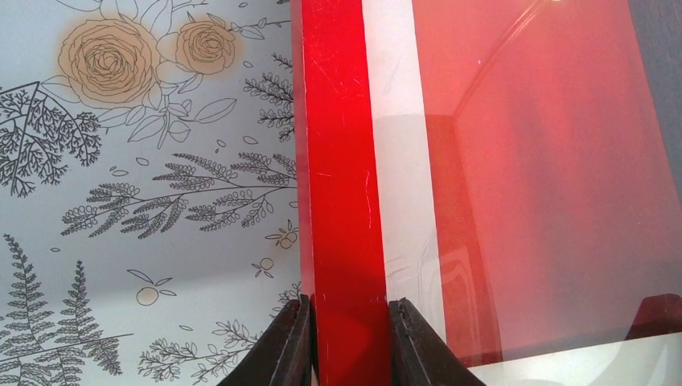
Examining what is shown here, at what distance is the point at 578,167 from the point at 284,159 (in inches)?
6.06

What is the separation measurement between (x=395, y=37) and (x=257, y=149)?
8.1cm

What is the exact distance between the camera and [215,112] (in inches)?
6.36

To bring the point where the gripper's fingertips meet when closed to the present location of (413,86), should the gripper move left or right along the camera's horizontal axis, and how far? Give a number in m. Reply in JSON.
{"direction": "right", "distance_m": 0.029}

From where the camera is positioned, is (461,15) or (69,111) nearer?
(69,111)

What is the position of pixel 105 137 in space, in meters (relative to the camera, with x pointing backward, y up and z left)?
(-0.150, 0.024, 0.103)

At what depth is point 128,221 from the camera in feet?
0.489

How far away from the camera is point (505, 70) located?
0.177m

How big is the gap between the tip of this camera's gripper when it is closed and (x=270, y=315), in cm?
7.7

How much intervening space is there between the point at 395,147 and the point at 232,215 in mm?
80

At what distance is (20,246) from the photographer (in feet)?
0.457

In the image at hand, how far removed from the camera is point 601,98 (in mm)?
192

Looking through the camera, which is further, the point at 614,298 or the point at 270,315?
the point at 614,298

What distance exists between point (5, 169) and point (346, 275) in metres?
0.151

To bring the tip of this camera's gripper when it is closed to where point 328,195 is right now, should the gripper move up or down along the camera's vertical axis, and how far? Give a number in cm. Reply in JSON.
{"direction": "up", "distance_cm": 3.3}

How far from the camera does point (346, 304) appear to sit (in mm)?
85

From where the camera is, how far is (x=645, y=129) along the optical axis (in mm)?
199

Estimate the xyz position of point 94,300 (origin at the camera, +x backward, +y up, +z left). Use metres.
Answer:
(-0.144, -0.045, 0.104)

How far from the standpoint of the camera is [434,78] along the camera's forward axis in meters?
0.166

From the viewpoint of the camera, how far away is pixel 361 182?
0.298 feet

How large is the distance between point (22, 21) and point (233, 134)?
9.7 cm

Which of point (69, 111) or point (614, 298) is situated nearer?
point (69, 111)

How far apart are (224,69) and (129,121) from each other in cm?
4.8

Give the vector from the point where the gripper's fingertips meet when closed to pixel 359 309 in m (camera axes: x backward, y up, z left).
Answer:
(0.009, 0.006, -0.002)

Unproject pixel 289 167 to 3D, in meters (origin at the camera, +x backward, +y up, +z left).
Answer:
(-0.168, 0.012, 0.025)
